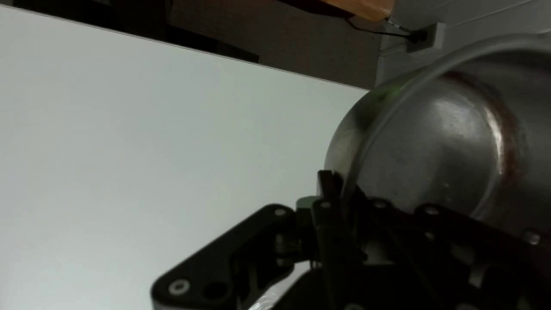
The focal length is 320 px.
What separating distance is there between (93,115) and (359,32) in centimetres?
120.6

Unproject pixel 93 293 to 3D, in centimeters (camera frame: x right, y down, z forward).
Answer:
(-17.6, 13.1, 30.3)

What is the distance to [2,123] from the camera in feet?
0.882

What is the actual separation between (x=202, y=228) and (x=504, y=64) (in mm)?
284

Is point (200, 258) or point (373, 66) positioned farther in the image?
point (373, 66)

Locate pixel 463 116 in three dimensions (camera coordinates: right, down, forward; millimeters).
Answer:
(114, -25, 193)

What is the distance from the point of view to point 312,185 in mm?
364

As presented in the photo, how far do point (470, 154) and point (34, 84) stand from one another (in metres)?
0.348

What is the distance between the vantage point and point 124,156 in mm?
300

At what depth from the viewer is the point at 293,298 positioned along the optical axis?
0.275 feet

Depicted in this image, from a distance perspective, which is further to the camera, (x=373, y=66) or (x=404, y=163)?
(x=373, y=66)

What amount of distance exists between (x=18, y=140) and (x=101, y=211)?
9.1 cm

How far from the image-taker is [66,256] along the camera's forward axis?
293mm

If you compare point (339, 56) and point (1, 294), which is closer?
point (1, 294)

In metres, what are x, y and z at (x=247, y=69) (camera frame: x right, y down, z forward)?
(-0.031, -0.093, 0.332)

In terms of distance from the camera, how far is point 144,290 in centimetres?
31.8

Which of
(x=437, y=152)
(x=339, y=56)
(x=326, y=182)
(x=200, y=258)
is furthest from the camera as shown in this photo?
(x=339, y=56)

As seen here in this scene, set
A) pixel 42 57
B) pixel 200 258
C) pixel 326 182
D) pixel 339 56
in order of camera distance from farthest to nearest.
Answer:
pixel 339 56
pixel 42 57
pixel 326 182
pixel 200 258

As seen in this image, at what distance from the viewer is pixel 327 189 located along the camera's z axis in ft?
0.464

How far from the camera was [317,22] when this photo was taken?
121.8cm

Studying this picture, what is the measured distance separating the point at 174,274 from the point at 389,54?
4.563 ft

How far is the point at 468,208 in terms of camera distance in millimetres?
213

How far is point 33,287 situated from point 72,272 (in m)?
0.032
